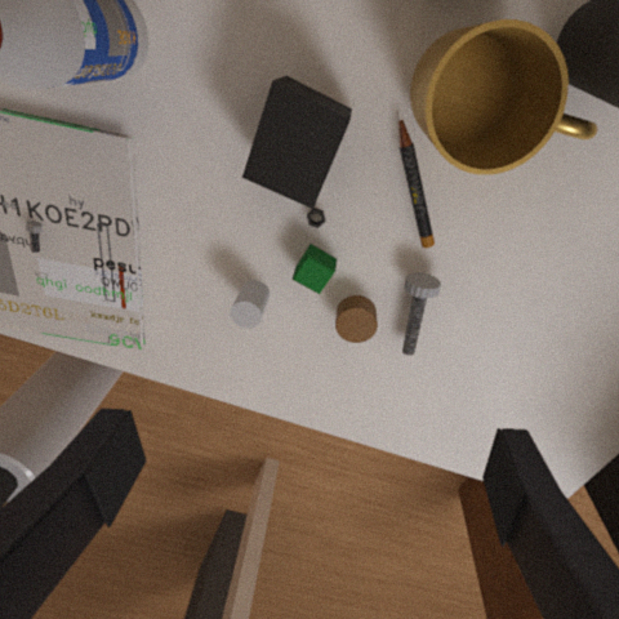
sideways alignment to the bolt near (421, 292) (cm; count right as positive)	5.9
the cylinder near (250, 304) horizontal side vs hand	left
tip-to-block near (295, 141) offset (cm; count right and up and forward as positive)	[-2.7, 5.9, 17.5]
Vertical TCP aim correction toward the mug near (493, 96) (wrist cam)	up
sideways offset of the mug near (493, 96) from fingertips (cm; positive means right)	9.9
